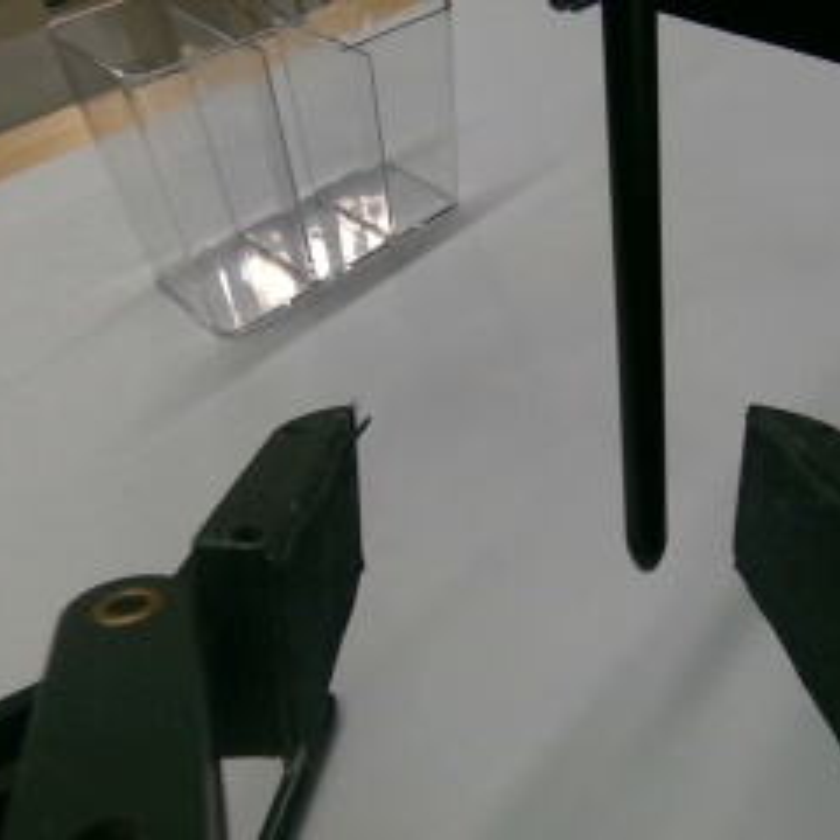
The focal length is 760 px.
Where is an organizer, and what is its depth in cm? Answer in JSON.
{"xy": [267, 106], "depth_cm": 24.9}
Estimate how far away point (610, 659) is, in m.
0.200
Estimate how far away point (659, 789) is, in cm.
17.8
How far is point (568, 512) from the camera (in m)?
0.232
